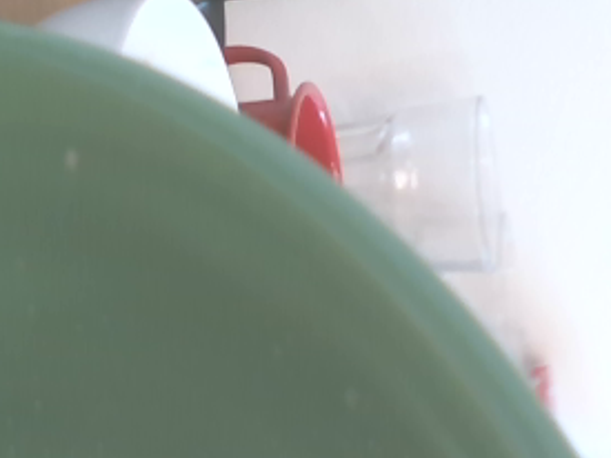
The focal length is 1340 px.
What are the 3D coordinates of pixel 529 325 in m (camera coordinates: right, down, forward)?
(0.127, 0.054, 0.776)

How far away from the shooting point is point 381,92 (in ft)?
2.372

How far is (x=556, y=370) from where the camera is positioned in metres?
0.786

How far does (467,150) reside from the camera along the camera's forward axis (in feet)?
2.249

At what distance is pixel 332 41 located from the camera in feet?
2.336

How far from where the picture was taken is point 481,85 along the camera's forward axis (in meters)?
0.713

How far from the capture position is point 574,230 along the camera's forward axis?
74.5 centimetres

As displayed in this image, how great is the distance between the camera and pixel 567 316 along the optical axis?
770 millimetres

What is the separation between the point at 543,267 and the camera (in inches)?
29.86

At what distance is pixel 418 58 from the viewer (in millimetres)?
711
